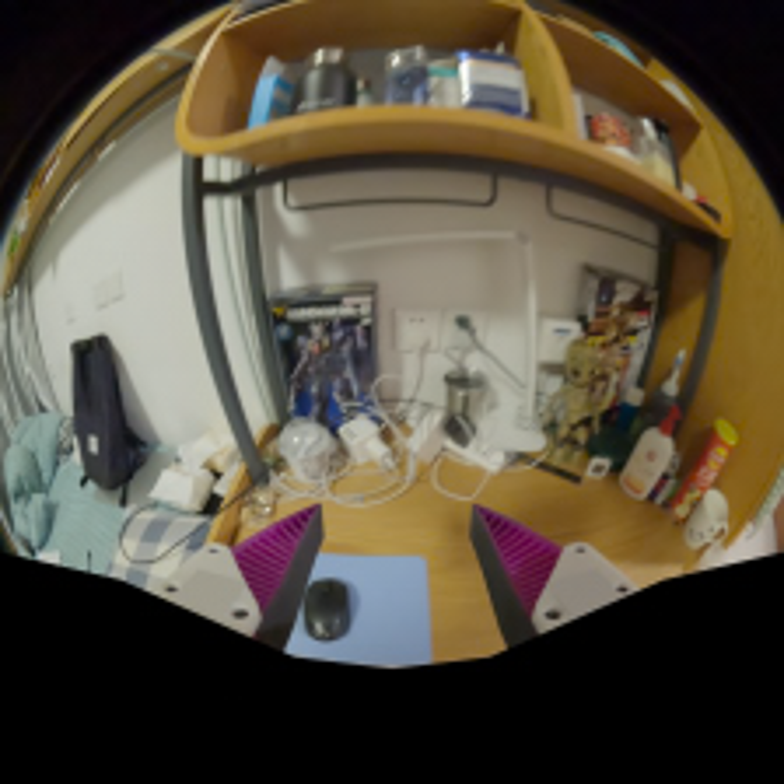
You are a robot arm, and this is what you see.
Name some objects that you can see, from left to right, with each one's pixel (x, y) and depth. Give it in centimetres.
black computer mouse: [327, 603]; 31.2 cm
model kit box: [327, 344]; 53.4 cm
white power adapter: [362, 439]; 55.9 cm
blue mouse pad: [390, 621]; 31.8 cm
white power adapter: [428, 435]; 53.0 cm
gold robot figurine: [575, 411]; 53.0 cm
model kit box: [617, 309]; 47.1 cm

